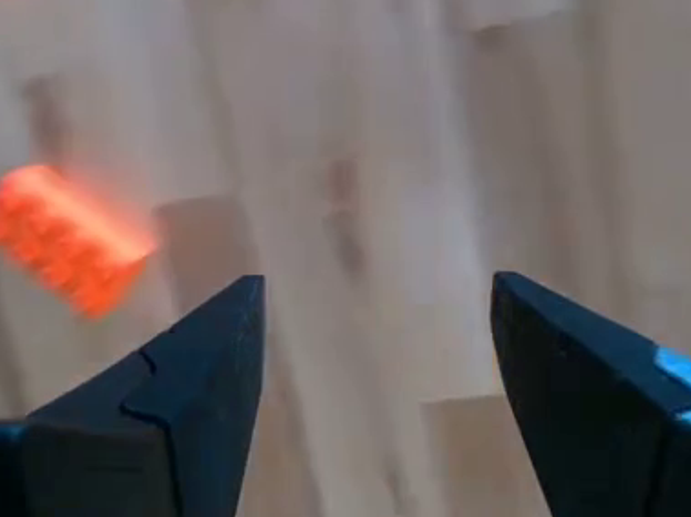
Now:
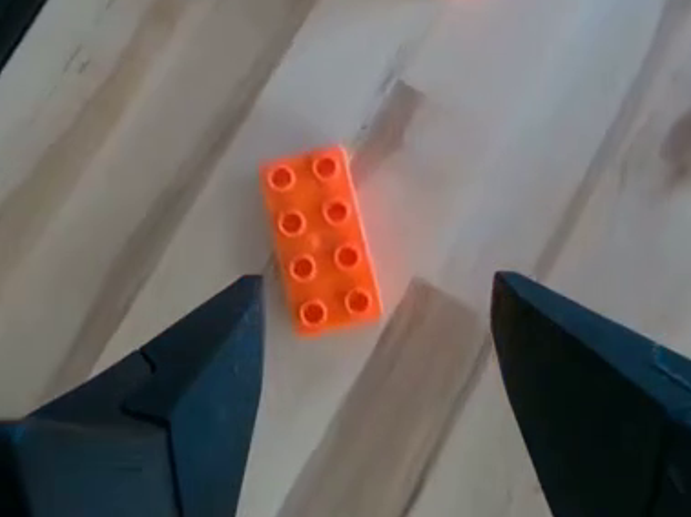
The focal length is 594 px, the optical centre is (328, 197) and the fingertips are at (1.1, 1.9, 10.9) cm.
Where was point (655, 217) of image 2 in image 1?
[263, 15]
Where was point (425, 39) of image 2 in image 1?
[12, 33]
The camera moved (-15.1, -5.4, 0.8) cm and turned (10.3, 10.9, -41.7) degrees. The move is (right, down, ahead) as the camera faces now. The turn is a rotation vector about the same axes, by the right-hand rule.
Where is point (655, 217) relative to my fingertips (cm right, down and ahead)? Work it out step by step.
In image 1: (263, 15)
Lens distortion: small
Without the rotation = (263, 15) rotated by (-10.3, -10.9, 41.7) degrees = (260, 80)
Disparity in x = 260 - 655 = -395 px
Pixels from centre = 260 - 328 = -68 px
Depth = (focal length * move right - pixels from centre * move ahead) / disparity = (594 * (-15.1) - (-68) * 0.8) / (-395) = (-8969.4 - (-54.4)) / (-395) = -8915 / (-395) = 22.6 cm
Right of the camera = (x - centre x) * depth / focal length = (655 - 328) * 22.6 / 594 = 12.4 cm
Down from the camera = (y - centre y) * depth / focal length = (217 - 197) * 22.6 / 594 = 0.8 cm
Offset = (right, down, depth) - fingertips = (12.4, 0.8, 22.6) - (1.1, 1.9, 10.9) = (11.3, -1.1, 11.7) cm
Between the fingers? no
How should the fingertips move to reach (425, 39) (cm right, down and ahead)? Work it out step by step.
In image 1: (12, 33)
Lens distortion: small
Without the rotation = (12, 33) rotated by (-10.3, -10.9, 41.7) degrees = (56, -87)
Disparity in x = 56 - 425 = -369 px
Pixels from centre = 56 - 328 = -272 px
Depth = (focal length * move right - pixels from centre * move ahead) / disparity = (594 * (-15.1) - (-272) * 0.8) / (-369) = (-8969.4 - (-217.6)) / (-369) = -8751.8 / (-369) = 23.7 cm
Right of the camera = (x - centre x) * depth / focal length = (425 - 328) * 23.7 / 594 = 3.9 cm
Down from the camera = (y - centre y) * depth / focal length = (39 - 197) * 23.7 / 594 = -6.3 cm
Offset = (right, down, depth) - fingertips = (3.9, -6.3, 23.7) - (1.1, 1.9, 10.9) = (2.8, -8.2, 12.8) cm
Between the fingers? no
